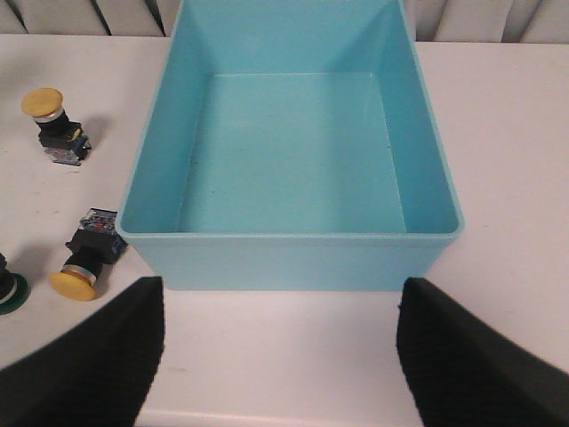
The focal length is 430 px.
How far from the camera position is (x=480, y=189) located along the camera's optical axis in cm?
43.9

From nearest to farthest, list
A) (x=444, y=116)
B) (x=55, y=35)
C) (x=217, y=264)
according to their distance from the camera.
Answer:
(x=217, y=264) < (x=444, y=116) < (x=55, y=35)

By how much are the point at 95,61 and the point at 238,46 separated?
20.8 centimetres

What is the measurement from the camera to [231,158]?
1.520 feet

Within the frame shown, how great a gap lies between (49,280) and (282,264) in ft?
0.637

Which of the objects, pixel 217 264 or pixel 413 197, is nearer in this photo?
pixel 217 264

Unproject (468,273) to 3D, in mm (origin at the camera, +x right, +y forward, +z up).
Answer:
(159, 384, -61)

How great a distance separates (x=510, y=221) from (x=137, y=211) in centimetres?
33.6

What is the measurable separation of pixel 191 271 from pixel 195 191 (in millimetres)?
117

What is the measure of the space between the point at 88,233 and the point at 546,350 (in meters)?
0.388

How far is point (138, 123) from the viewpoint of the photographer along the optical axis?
513mm

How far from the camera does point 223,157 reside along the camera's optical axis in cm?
46.4

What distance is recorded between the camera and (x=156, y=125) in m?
0.370

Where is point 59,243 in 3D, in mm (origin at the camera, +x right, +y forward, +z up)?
(-216, 415, -37)

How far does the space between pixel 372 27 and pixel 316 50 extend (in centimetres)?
6.8

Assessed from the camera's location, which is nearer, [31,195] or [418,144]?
[418,144]

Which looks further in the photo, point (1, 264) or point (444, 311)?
point (1, 264)

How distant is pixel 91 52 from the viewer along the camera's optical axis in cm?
59.6

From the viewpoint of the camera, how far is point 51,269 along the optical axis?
0.397m

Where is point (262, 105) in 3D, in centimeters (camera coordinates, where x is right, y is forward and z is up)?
(-3.0, 51.3, 11.6)

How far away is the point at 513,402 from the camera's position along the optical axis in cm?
6.6

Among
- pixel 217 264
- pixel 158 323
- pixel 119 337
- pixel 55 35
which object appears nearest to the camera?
pixel 119 337

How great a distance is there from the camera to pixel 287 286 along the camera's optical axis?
0.366 meters
